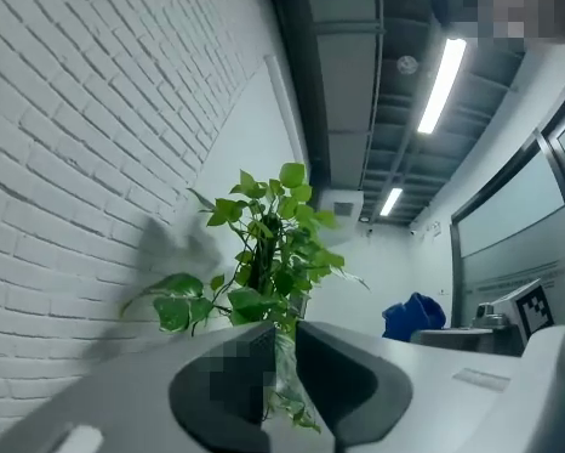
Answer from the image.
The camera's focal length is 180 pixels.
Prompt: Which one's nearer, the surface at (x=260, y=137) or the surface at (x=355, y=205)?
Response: surface at (x=260, y=137)

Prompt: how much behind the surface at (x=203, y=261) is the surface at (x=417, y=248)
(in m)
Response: 3.25

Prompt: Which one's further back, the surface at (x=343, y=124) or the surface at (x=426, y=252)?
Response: surface at (x=426, y=252)

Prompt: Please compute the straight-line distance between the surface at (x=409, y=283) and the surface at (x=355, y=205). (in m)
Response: 2.63

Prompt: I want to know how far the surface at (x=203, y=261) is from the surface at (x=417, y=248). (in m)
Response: 5.07

